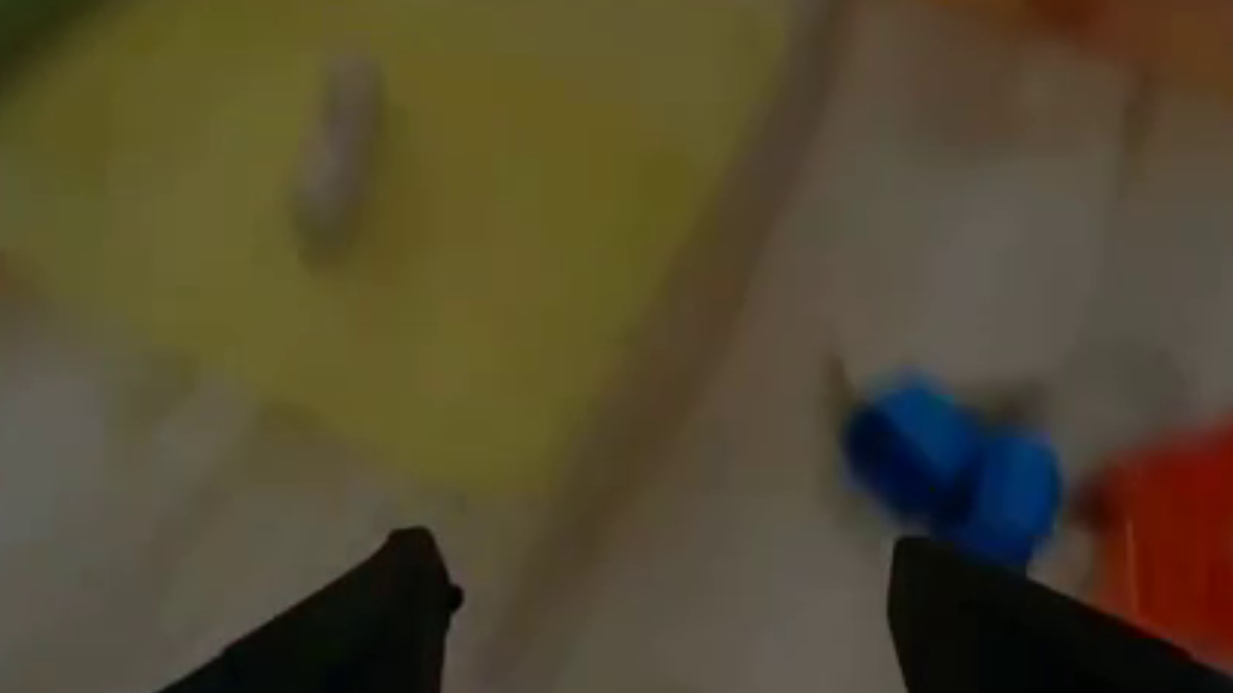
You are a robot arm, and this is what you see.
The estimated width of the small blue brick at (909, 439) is 3.8 cm.
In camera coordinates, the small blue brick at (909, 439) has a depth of 28.1 cm.
